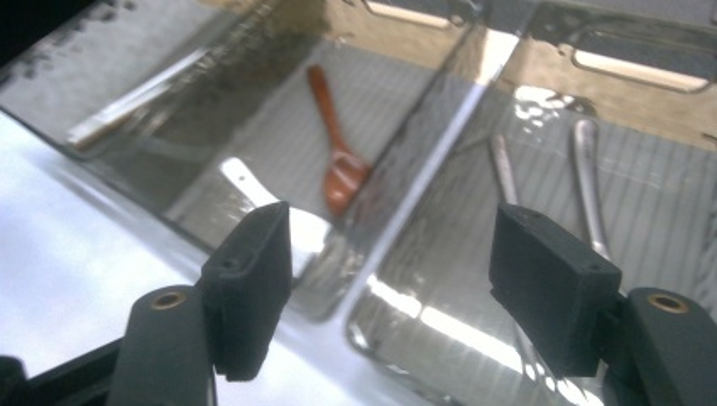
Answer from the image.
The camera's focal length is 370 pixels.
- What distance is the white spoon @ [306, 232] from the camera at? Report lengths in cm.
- About 25.0 centimetres
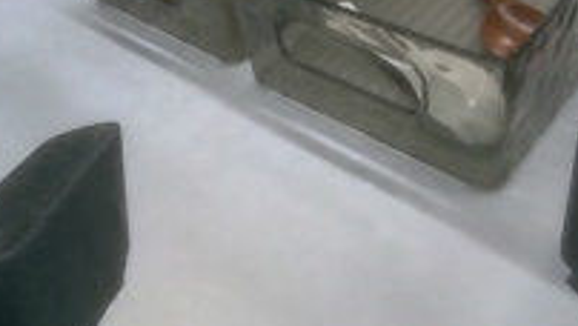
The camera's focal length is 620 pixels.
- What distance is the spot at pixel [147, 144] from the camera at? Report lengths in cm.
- About 33.3 centimetres
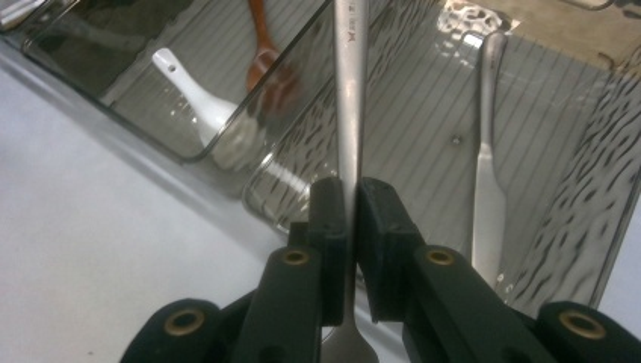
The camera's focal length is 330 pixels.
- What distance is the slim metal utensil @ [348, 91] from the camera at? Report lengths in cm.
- About 8.8 centimetres
